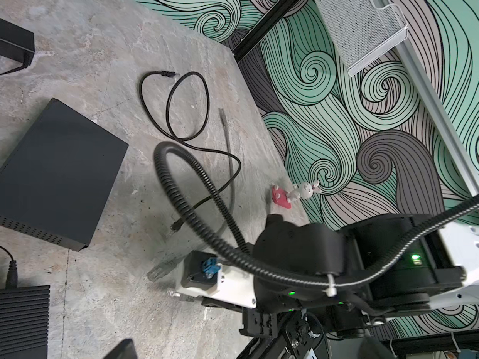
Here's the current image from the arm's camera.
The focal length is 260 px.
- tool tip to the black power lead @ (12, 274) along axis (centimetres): 13.0
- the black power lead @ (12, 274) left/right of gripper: left
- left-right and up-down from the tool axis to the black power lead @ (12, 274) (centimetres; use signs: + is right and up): [-21.9, -8.0]
